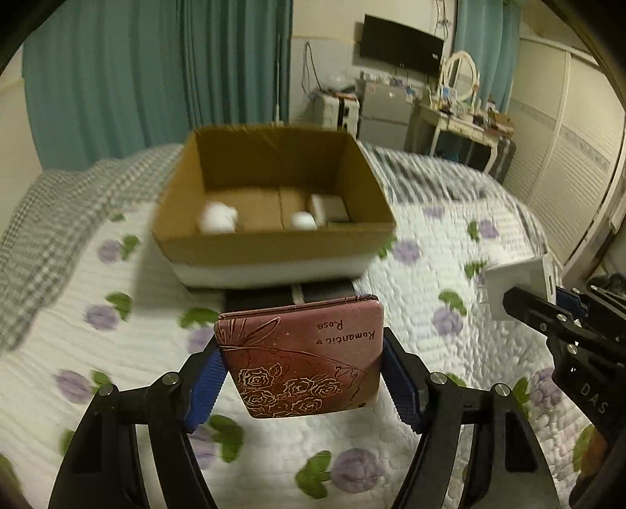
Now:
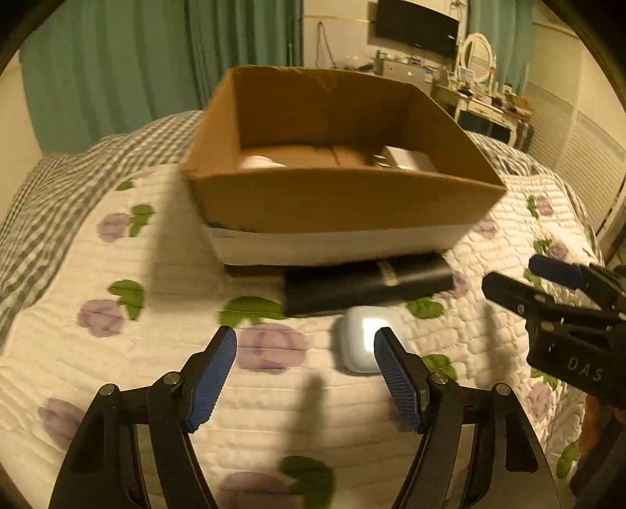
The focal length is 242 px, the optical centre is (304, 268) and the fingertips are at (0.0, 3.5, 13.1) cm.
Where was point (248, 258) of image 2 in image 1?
[201, 283]
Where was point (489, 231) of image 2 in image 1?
[410, 258]
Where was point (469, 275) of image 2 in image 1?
[379, 297]
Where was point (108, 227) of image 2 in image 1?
[105, 251]
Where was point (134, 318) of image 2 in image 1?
[124, 319]
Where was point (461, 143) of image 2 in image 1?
[372, 189]
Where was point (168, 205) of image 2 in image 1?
[149, 238]
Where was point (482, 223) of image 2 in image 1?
[405, 251]
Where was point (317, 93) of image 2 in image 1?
[264, 148]
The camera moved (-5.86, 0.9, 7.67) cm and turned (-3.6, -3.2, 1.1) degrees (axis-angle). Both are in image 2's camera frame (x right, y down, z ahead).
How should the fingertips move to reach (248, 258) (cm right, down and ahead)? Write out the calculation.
Same point in image 1: (201, 283)
Lens distortion: too large to triangulate
Depth ≈ 16.2 cm
Right of the camera = (x − centre x) × depth ÷ focal length = (248 − 304) × 16.2 ÷ 242 = -3.7 cm
Down from the camera = (y − centre y) × depth ÷ focal length = (258 − 268) × 16.2 ÷ 242 = -0.7 cm
Offset = (right, down, depth) − fingertips = (-3.7, -0.7, 16.2) − (0.0, 3.5, 13.1) = (-3.7, -4.2, 3.1) cm
Is that point where the fingertips would close? no
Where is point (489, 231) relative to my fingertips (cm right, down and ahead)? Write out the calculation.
Same point in image 1: (410, 258)
Lens distortion: too large to triangulate
Depth ≈ 22.5 cm
Right of the camera ≈ 22.3 cm
Down from the camera ≈ -4.5 cm
Offset = (right, down, depth) − fingertips = (22.3, -4.5, 22.5) − (0.0, 3.5, 13.1) = (22.3, -8.0, 9.4) cm
Is that point where the fingertips would close? no
